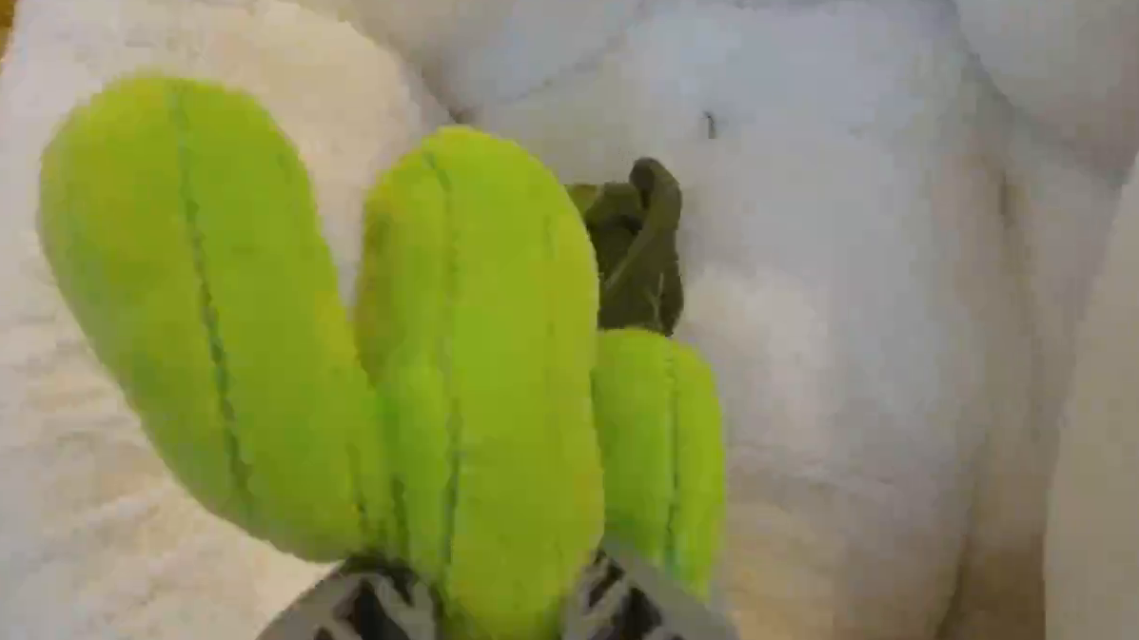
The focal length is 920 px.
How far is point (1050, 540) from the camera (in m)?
0.224
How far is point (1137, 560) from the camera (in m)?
0.174
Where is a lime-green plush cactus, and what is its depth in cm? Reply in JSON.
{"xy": [458, 434], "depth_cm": 9.6}
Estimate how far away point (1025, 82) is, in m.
0.301
